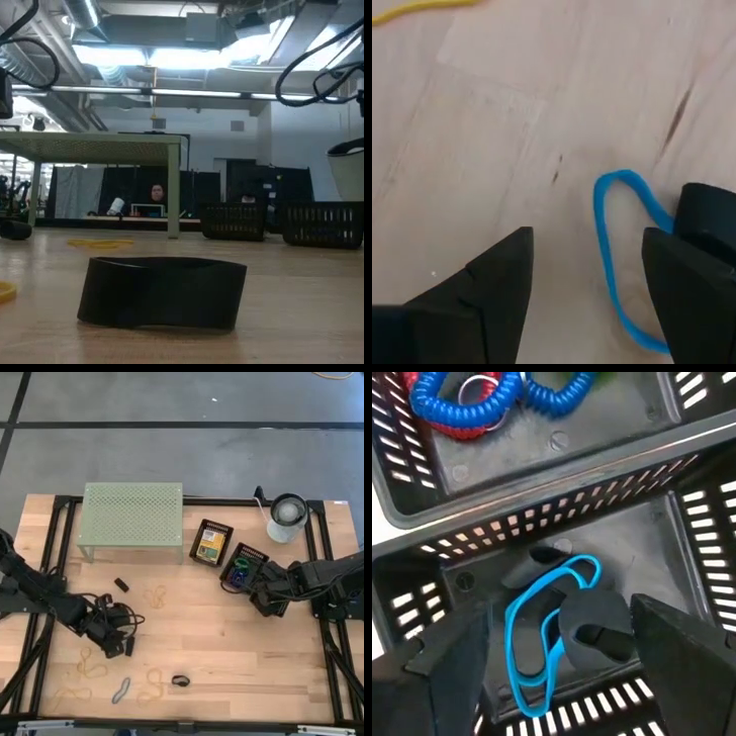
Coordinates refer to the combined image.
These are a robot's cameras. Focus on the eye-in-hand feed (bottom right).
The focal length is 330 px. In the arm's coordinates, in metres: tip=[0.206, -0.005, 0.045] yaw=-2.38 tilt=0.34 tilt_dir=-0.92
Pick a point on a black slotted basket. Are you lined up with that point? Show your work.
Black slotted basket: pixel (719, 545)
Where the gripper would land: (552, 588)
Gap right in the picture ≈ 0.077 m
Gap up in the picture ≈ 0.020 m
Picture right, in the arm's axes = (cos(yaw), sin(yaw)) = (cos(-2.38), sin(-2.38)) = (-0.724, -0.690)
Picture up, in the arm's axes = (-sin(yaw), cos(yaw)) = (0.690, -0.724)
Move = gap right × picture right + gap up × picture up = 0.077 × (-0.724, -0.690) + 0.020 × (0.690, -0.724) = (-0.042, -0.068) m
New position = tip + move = (0.206, -0.005) + (-0.042, -0.068) = (0.164, -0.073) m
Length of the move = √((-0.042)² + (-0.068)²) = 0.080 m
Lined up (within 0.02 m)? 0.080 ≥ 0.02, so no
